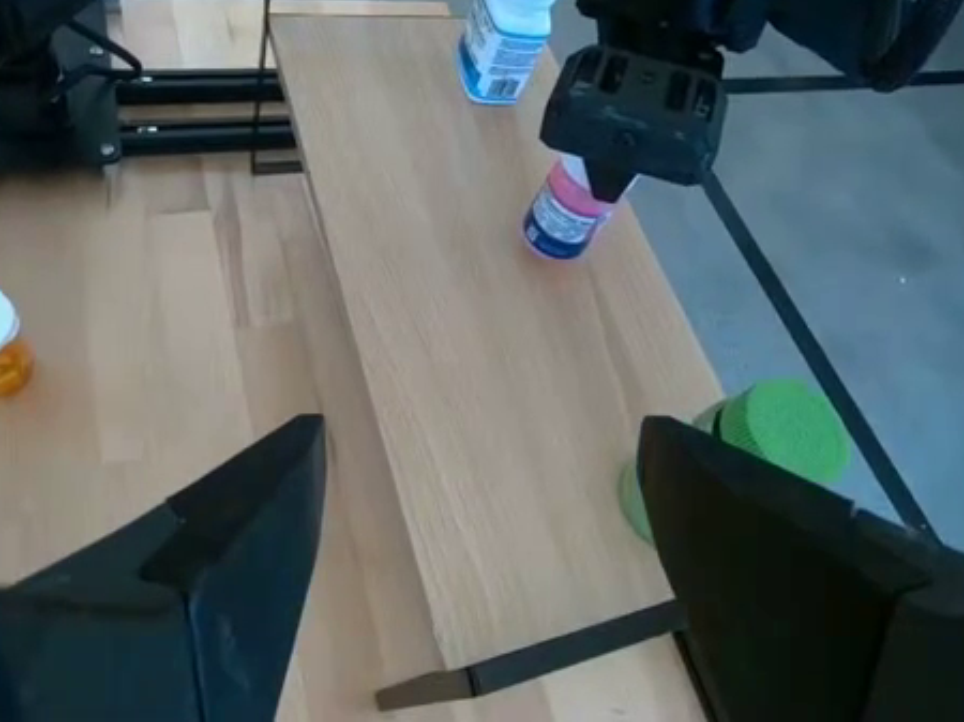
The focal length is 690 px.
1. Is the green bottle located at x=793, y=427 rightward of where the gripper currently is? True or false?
true
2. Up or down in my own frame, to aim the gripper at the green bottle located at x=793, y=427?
Move the gripper down.
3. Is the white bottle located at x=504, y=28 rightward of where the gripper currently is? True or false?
true
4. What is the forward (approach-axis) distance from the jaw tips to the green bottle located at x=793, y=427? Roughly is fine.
The green bottle located at x=793, y=427 is 13 centimeters ahead.
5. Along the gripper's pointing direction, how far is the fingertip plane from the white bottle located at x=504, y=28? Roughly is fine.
Still 35 centimeters.
